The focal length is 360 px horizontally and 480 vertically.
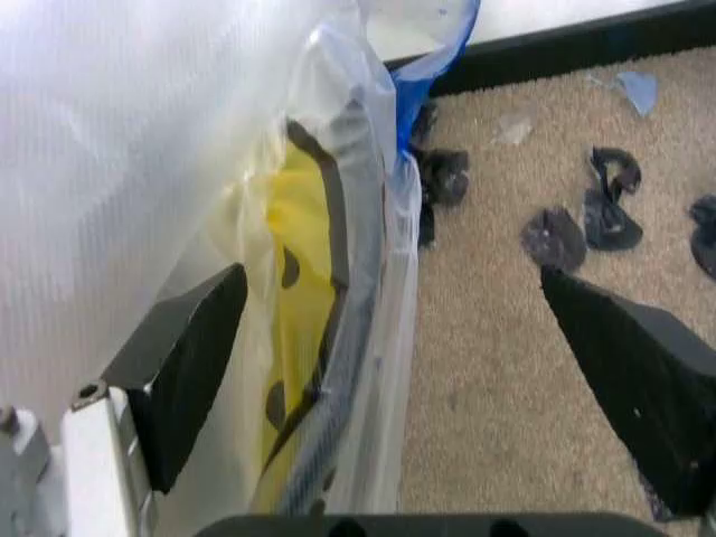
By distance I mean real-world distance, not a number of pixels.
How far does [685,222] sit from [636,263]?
65 mm

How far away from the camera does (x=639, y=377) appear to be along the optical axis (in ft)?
0.274

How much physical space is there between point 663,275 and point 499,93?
236 millimetres

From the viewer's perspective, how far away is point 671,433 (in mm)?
75

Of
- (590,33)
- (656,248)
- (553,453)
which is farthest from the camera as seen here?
(590,33)

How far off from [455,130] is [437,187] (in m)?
0.077

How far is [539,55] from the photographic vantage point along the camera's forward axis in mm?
436

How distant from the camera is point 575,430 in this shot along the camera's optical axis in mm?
324

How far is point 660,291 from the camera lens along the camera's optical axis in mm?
353

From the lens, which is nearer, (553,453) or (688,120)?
(553,453)

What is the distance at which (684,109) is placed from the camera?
1.360 feet

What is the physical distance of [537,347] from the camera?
0.353 m

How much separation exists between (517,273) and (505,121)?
155 mm

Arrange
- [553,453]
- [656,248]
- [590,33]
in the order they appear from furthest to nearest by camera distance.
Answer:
[590,33] > [656,248] > [553,453]

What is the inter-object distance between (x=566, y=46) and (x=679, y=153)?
0.153m

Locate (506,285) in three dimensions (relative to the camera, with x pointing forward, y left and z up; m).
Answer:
(0.378, -0.158, -0.011)

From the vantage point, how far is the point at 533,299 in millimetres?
369

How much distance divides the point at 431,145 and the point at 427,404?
0.232 meters

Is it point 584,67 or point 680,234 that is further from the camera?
point 584,67

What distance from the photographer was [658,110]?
16.51 inches

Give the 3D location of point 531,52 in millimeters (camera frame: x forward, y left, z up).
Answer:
(434, -213, 199)

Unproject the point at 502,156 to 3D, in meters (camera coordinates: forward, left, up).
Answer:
(0.429, -0.176, 0.103)

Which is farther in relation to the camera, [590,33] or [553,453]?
[590,33]
